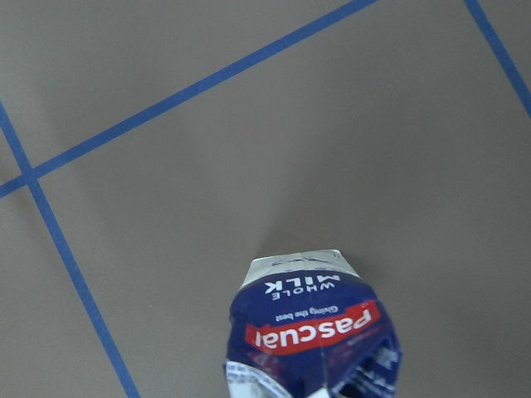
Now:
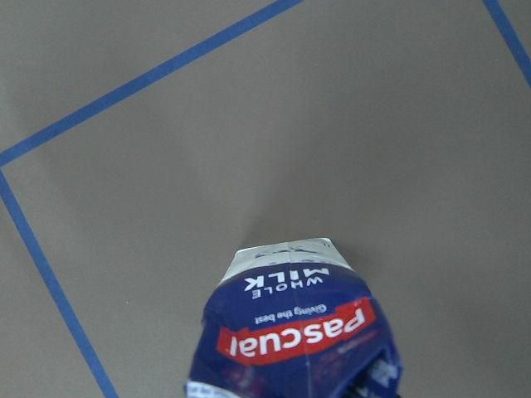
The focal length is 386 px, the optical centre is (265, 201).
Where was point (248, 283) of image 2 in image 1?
[268, 287]
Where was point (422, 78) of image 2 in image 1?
[427, 103]
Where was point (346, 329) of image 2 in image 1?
[355, 326]
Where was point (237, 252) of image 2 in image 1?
[253, 261]
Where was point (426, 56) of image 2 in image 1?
[430, 84]
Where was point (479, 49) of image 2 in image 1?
[479, 78]
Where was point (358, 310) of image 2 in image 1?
[366, 310]
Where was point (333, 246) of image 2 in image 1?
[342, 257]
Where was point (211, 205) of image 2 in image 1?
[230, 217]
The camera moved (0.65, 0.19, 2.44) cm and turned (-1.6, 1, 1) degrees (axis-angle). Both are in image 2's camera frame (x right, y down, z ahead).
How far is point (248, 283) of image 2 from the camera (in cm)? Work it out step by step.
In image 1: (268, 287)
Lens distortion: small
With the camera's turn undone = (268, 287) rotated by (1.6, -1, -1) degrees = (263, 276)
Disparity in x = 263 − 248 = 15 px
Pixels from centre = 263 − 265 = -2 px
Depth = (focal length × move right − pixels from centre × move ahead) ÷ disparity = (386 × 0.65 − (-2) × 2.44) ÷ 15 = (250.9 − (-4.88)) ÷ 15 = 255.78 ÷ 15 = 17.1 cm
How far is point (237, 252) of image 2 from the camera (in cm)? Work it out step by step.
In image 1: (253, 261)
Lens distortion: small
With the camera's turn undone = (253, 261) rotated by (1.6, -1, -1) degrees = (247, 250)
Disparity in x = 247 − 237 = 10 px
Pixels from centre = 247 − 265 = -18 px
Depth = (focal length × move right − pixels from centre × move ahead) ÷ disparity = (386 × 0.65 − (-18) × 2.44) ÷ 10 = (250.9 − (-43.92)) ÷ 10 = 294.82 ÷ 10 = 29.5 cm
